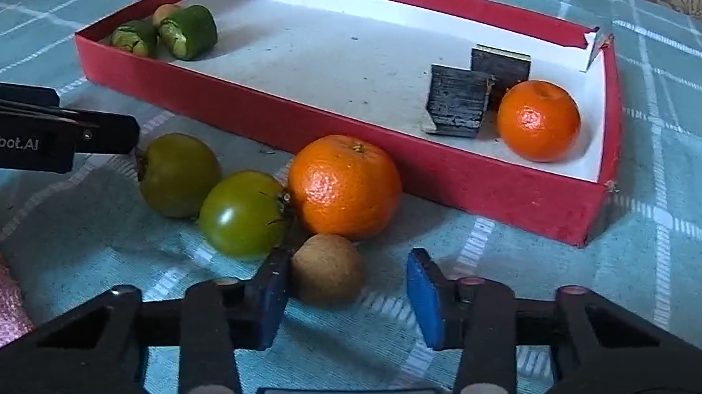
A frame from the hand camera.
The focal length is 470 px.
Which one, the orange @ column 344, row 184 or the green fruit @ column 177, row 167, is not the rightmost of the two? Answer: the green fruit
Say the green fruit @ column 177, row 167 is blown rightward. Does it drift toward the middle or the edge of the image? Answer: the middle
